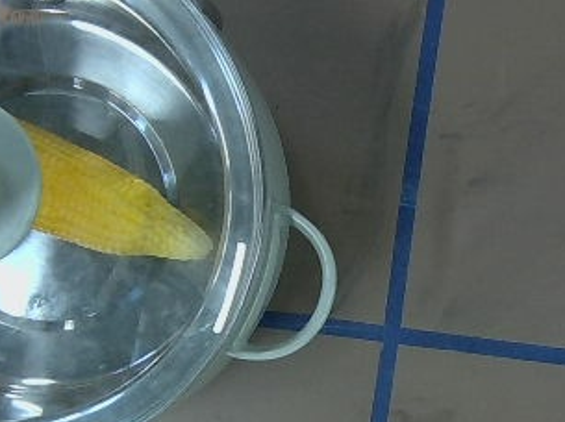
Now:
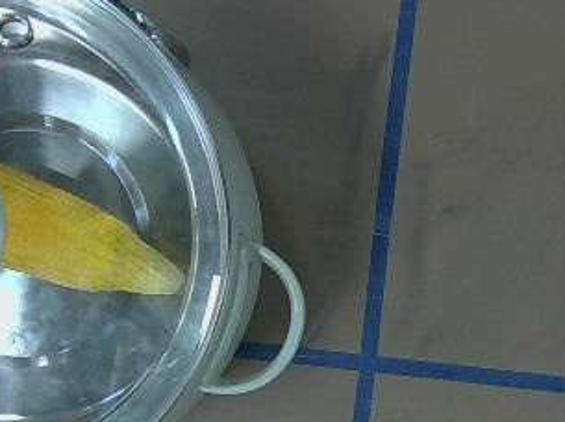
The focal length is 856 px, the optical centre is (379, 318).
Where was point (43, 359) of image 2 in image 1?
[69, 323]
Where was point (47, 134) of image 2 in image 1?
[75, 96]
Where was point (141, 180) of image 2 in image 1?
[170, 145]
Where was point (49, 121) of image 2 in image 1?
[78, 82]
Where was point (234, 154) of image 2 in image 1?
[266, 119]
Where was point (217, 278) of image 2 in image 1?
[249, 243]
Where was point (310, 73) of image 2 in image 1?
[339, 39]
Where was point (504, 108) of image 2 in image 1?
[534, 79]
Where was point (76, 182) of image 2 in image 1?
[104, 145]
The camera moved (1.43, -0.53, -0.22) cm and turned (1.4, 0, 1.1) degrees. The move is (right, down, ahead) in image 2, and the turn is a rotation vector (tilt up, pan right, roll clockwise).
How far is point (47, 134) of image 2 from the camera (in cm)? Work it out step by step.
Match in image 1: (75, 96)
Lens distortion: small
Without the rotation = (75, 96) rotated by (-1.4, 0, -1.1) degrees = (73, 124)
Disparity in x = 73 - 47 = 26 px
Pixels from centre = 73 - 379 = -306 px
Depth = (focal length * move right - pixels from centre * move ahead) / disparity = (856 * 1.43 - (-306) * (-0.22)) / 26 = (1224.08 - 67.32) / 26 = 1156.76 / 26 = 44.5 cm
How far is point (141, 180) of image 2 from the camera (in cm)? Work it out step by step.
Match in image 1: (170, 145)
Lens distortion: small
Without the rotation = (170, 145) rotated by (-1.4, 0, -1.1) degrees = (168, 171)
Disparity in x = 168 - 141 = 27 px
Pixels from centre = 168 - 379 = -211 px
Depth = (focal length * move right - pixels from centre * move ahead) / disparity = (856 * 1.43 - (-211) * (-0.22)) / 27 = (1224.08 - 46.42) / 27 = 1177.66 / 27 = 43.6 cm
